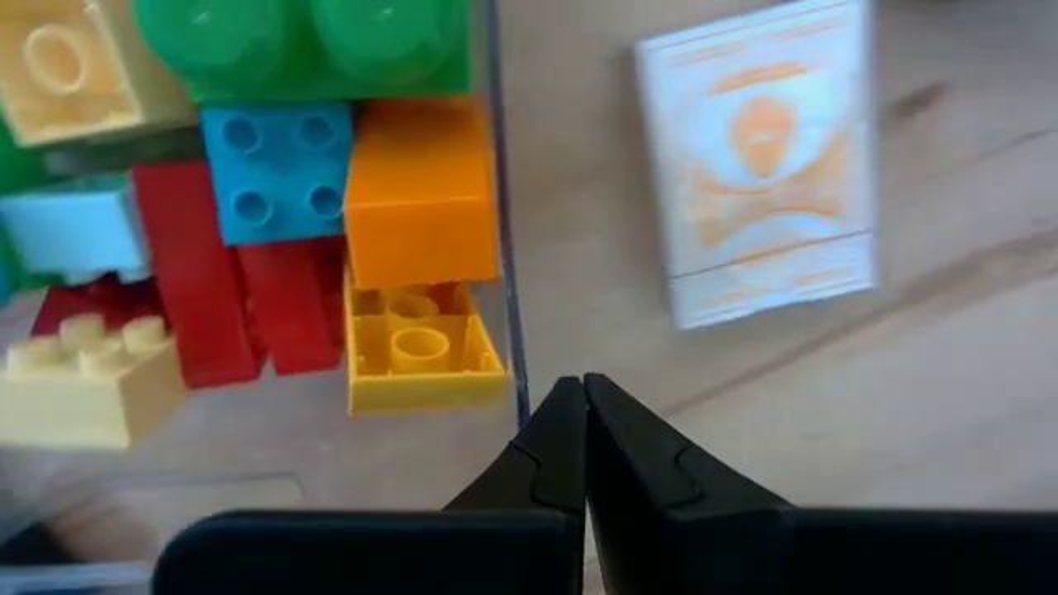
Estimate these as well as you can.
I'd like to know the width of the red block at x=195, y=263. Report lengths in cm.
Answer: 2.0 cm
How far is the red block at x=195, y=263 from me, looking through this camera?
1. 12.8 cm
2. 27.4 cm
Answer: 1.
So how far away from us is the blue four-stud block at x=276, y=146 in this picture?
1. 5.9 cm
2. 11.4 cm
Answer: 2.
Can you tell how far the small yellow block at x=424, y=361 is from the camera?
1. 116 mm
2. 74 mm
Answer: 1.
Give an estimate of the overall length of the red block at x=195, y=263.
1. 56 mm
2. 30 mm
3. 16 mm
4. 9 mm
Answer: 1.
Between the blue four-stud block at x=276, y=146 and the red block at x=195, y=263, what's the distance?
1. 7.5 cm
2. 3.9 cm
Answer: 2.
